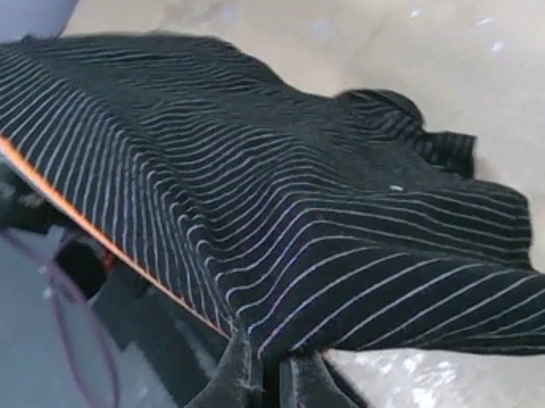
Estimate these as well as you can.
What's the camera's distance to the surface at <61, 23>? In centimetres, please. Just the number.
84.5
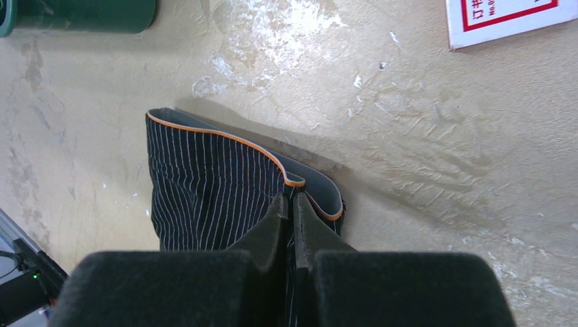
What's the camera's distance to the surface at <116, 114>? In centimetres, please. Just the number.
26.3
